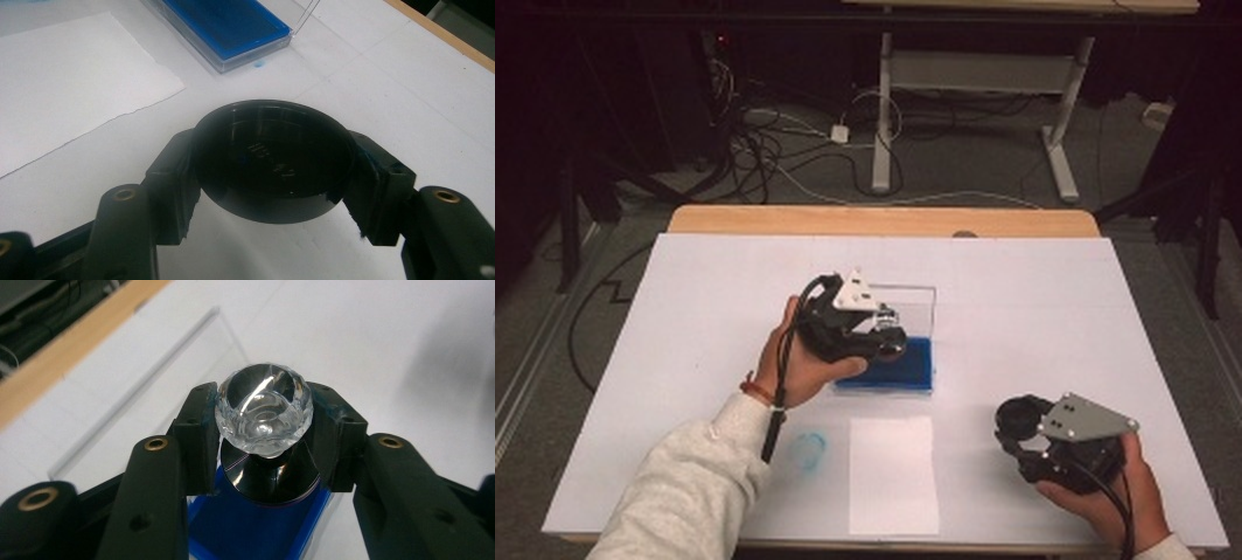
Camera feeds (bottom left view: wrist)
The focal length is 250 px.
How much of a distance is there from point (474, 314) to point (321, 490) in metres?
0.257

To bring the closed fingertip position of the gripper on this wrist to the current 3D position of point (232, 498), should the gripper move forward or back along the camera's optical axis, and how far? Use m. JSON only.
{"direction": "forward", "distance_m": 0.074}

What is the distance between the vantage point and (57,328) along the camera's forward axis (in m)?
1.431

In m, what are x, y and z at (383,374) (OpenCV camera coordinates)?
(0.127, -0.044, 0.237)

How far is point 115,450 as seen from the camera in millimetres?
230

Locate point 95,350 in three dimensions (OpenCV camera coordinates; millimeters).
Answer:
(-183, -84, 301)

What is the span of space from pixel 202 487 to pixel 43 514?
4.3cm

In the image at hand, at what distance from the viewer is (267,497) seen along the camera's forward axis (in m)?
0.117

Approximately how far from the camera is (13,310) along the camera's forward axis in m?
1.261

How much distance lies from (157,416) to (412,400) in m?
0.233

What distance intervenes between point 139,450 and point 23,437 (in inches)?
10.12

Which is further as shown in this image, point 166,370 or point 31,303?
point 31,303

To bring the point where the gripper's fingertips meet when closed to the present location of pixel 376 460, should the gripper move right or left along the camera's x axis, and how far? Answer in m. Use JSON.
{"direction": "right", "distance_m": 0.031}

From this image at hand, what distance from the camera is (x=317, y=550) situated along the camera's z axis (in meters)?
0.172

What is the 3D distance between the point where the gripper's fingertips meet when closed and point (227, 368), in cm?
16.5

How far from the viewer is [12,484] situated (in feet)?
0.735

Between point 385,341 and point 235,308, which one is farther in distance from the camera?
point 235,308

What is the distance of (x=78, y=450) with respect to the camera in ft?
0.768

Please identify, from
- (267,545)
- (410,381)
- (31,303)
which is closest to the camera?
(267,545)

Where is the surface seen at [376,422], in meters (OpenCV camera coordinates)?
(0.109, 0.001, 0.214)

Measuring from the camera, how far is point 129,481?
2.46 inches

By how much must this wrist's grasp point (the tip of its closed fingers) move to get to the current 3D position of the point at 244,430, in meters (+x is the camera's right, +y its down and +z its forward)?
(-0.006, 0.009, -0.015)

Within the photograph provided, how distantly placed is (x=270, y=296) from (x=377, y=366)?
157 mm

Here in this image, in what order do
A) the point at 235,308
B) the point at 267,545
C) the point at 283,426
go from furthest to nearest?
the point at 235,308 > the point at 267,545 > the point at 283,426

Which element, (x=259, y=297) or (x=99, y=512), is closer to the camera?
(x=99, y=512)

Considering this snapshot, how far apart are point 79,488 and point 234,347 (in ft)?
0.651

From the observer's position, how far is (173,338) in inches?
11.61
